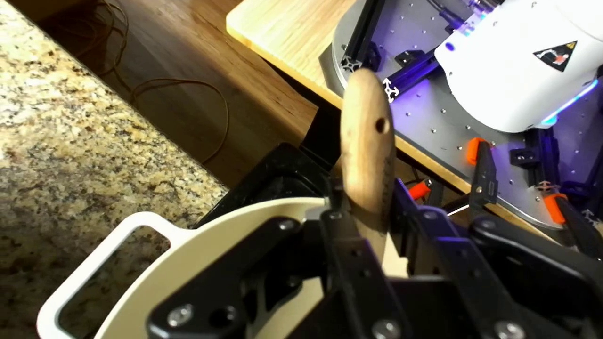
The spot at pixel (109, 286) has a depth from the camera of 32.7 cm.
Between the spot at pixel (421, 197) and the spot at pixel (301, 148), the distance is 24.9 cm.
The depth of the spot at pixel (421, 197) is 56.3 cm.
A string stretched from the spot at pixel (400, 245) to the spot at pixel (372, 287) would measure 6.6 cm.
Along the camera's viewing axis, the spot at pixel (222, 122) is 139.6 cm out.
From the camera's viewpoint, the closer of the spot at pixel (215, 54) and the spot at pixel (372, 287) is the spot at pixel (372, 287).
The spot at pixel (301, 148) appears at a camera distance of 68.7 cm.
